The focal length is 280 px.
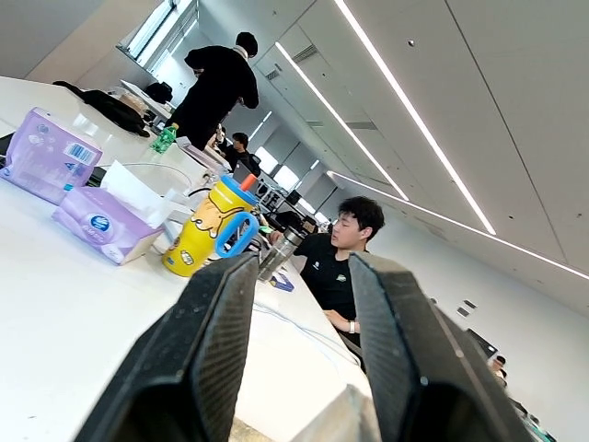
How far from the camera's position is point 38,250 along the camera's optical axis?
1.034ft

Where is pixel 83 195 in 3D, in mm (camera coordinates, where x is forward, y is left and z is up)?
(381, 296, 63)

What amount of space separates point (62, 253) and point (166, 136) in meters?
0.90

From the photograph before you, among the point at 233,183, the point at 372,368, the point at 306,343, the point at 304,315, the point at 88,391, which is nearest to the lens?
the point at 372,368

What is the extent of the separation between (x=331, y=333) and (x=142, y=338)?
0.80 meters

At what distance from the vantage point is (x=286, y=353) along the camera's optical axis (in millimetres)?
522

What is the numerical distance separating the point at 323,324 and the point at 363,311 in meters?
0.77

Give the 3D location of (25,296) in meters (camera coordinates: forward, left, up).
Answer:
(0.259, 0.257, -0.052)

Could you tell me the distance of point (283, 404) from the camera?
39.8 cm

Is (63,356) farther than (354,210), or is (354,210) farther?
(354,210)

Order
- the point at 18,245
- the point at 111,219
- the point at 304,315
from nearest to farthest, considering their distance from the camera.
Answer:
the point at 18,245, the point at 111,219, the point at 304,315

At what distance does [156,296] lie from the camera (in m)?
0.40

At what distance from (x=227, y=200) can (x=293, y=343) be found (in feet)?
1.05

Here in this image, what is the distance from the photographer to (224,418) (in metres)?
0.07

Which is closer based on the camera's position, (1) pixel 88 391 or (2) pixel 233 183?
(1) pixel 88 391

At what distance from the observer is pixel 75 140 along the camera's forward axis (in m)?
0.41

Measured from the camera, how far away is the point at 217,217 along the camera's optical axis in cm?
45.9

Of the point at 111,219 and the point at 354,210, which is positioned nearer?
the point at 111,219

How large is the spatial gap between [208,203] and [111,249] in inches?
6.01

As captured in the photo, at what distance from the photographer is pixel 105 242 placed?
39.0 centimetres

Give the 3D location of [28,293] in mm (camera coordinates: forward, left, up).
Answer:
(264, 259, -49)

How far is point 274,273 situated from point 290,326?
0.896ft

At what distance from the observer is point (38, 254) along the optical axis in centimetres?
31.1
